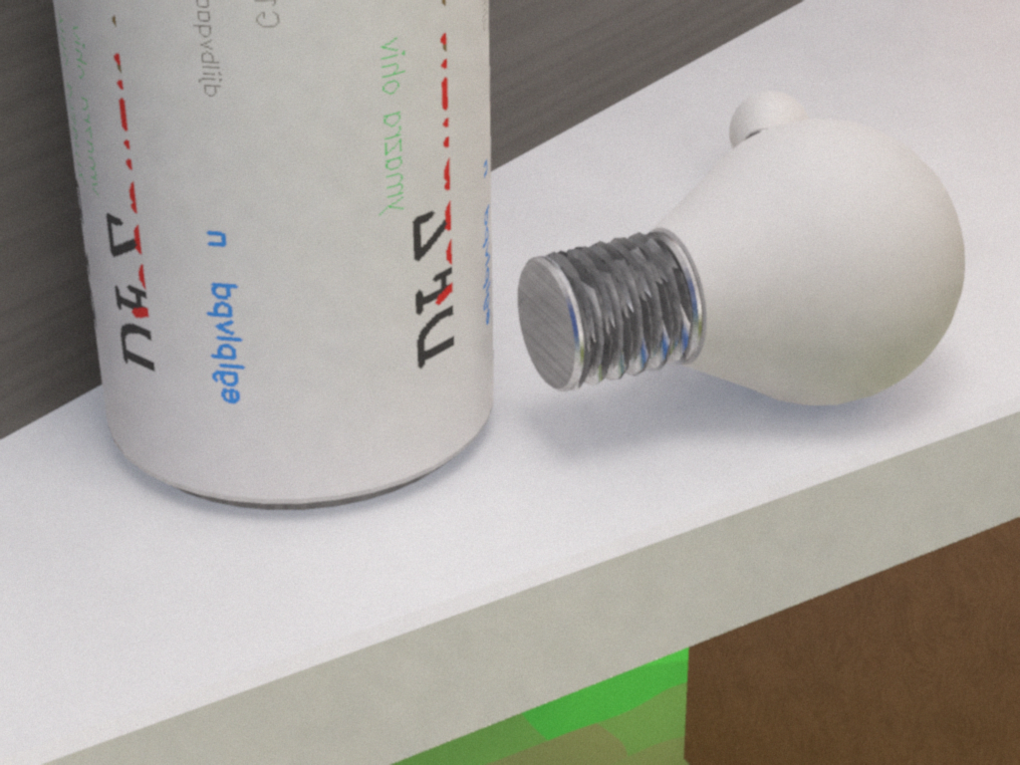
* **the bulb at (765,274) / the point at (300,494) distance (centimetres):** 9.1
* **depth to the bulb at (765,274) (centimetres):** 34.4
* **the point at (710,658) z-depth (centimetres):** 134.6
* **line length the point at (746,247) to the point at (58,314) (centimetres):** 13.2
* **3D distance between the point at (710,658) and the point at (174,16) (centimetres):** 109.3
